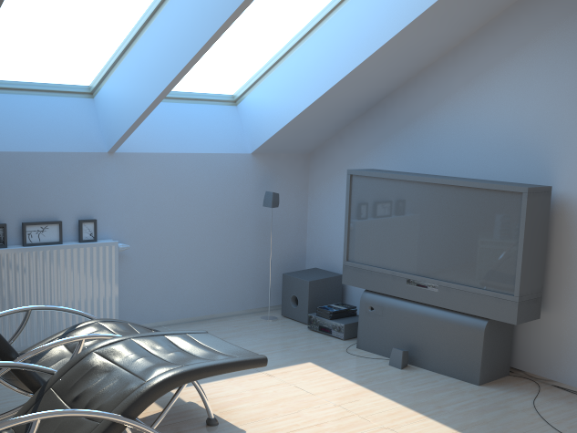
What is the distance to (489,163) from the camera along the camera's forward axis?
612 centimetres

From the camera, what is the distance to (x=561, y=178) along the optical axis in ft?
18.4

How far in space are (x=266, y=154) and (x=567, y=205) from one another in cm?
297

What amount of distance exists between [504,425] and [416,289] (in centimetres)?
146

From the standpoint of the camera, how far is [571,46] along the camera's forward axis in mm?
5528

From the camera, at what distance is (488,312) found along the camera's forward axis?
5638 mm

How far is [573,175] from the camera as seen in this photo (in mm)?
5537

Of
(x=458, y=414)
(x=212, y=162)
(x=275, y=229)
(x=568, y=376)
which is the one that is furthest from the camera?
(x=275, y=229)

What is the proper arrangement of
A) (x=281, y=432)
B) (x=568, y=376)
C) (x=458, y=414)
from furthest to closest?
(x=568, y=376) > (x=458, y=414) > (x=281, y=432)

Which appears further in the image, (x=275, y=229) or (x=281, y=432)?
(x=275, y=229)

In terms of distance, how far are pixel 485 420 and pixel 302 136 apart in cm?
331

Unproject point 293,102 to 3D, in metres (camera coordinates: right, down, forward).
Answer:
(0.04, -0.96, 6.92)

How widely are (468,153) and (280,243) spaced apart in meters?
2.24

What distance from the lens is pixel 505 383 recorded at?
18.9ft

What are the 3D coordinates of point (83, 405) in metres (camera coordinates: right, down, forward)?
(-0.92, 0.85, 3.64)

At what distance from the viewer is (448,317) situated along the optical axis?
232 inches

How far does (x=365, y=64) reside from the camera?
6.26 metres

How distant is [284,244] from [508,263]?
9.10 ft

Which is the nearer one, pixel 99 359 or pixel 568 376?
pixel 99 359

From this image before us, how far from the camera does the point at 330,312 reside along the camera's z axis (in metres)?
6.90

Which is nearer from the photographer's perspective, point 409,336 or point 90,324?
point 90,324

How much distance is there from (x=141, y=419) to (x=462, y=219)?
2623 mm

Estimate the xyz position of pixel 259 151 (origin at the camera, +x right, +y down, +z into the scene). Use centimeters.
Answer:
(-26, -59, 747)
